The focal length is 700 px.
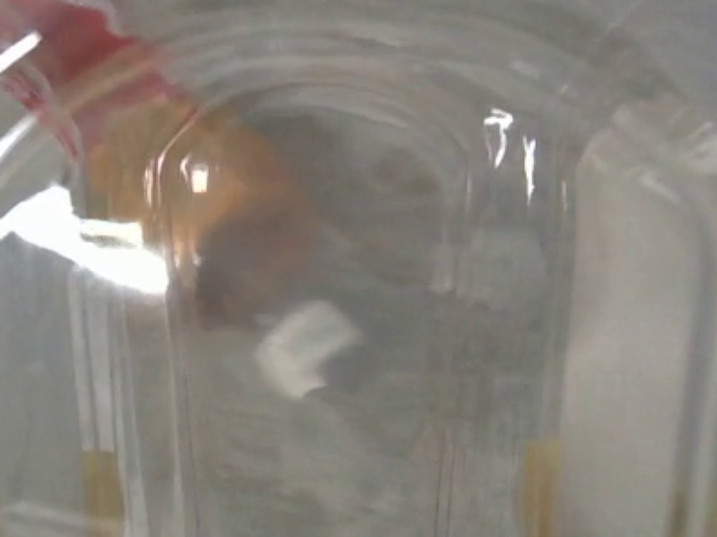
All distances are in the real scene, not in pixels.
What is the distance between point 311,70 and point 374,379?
0.149 meters

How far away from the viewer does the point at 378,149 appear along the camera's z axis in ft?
1.018

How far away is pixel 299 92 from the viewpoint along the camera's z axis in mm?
322

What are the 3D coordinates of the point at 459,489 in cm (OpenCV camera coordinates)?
(3.4, 7.5, 24.7)

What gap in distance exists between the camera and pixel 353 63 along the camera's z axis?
0.326 metres

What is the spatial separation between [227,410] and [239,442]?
1.3 centimetres

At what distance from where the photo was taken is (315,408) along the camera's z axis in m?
0.258

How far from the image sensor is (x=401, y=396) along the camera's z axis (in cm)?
26.5

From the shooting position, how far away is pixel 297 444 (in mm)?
251

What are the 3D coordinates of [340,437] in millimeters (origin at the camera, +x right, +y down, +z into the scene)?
(-7, 59, 253)

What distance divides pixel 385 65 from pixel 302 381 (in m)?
0.154

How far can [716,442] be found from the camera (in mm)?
251

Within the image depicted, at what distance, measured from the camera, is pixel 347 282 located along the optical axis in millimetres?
288

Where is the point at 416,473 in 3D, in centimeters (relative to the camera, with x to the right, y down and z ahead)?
(1.9, 7.0, 24.9)

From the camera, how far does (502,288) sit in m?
0.283
